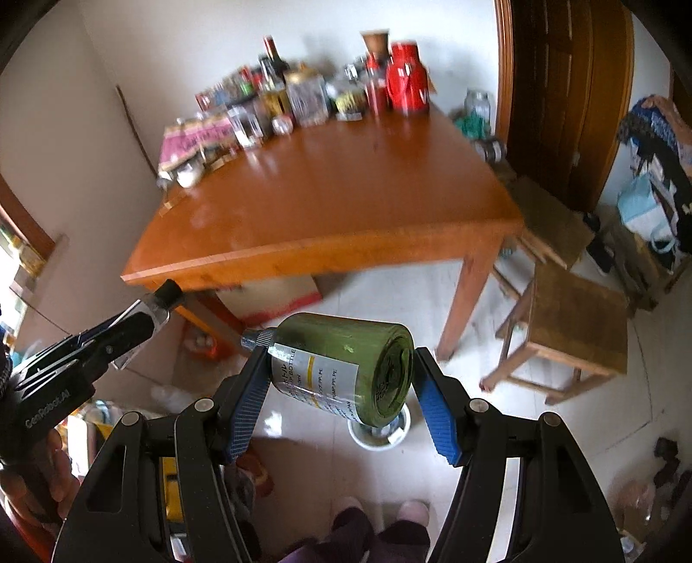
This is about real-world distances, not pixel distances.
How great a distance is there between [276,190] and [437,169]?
281 mm

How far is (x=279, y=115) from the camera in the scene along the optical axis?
57.8cm

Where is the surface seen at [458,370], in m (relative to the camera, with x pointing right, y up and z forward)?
(0.433, -0.303, 0.853)

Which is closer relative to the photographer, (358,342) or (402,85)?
(358,342)

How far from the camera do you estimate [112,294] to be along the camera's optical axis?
0.708 m

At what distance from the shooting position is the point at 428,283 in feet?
3.524

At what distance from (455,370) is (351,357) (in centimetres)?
91.2

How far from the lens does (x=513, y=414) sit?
0.708m

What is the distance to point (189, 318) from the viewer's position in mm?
619

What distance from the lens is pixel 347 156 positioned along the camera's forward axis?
0.459m

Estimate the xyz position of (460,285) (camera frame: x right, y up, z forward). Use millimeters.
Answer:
(246, 2, 494)

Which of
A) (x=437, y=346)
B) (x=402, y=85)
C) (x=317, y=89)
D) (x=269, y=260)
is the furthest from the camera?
(x=437, y=346)

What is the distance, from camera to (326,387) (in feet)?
0.309

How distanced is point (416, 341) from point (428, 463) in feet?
1.505

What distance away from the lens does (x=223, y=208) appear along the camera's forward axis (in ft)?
1.498

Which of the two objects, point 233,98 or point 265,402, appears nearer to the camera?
point 233,98

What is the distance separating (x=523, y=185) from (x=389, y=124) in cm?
53.4

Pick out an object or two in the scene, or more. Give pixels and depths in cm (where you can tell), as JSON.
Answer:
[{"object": "green bottle", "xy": [346, 368], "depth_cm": 9.2}, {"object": "white round container", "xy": [379, 429]}]
